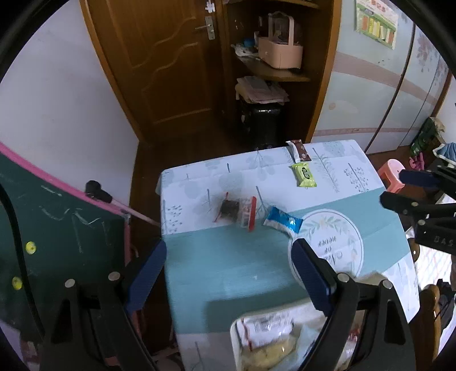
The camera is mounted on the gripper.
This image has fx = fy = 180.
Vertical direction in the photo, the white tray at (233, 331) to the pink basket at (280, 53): up.
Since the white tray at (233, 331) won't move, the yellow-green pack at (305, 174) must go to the left in the image to meet it.
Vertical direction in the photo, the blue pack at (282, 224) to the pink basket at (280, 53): up.
